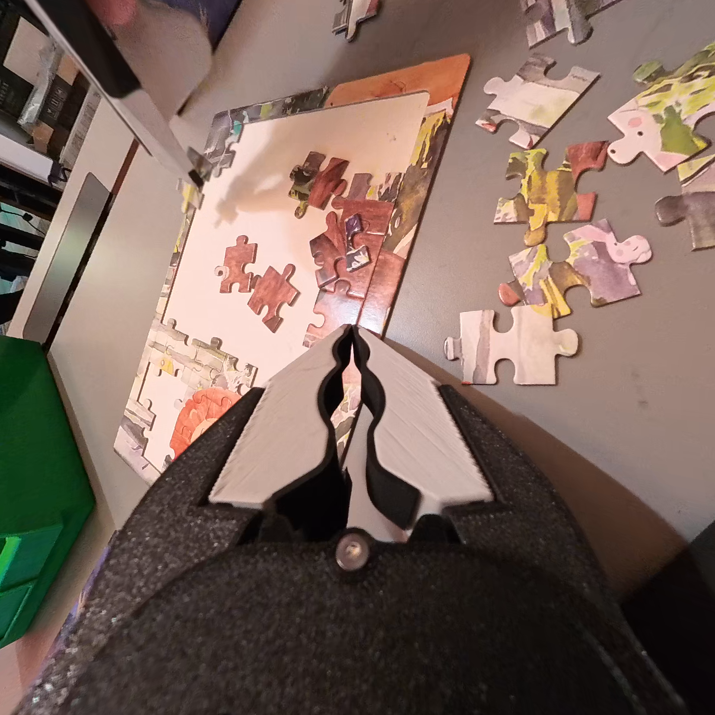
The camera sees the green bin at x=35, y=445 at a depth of 27.3 cm.
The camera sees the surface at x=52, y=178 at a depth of 258.4 cm.
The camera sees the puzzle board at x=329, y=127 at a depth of 18.7 cm.
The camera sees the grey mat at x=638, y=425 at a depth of 9.9 cm.
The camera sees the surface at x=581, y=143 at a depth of 11.8 cm.
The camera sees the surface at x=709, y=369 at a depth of 9.3 cm.
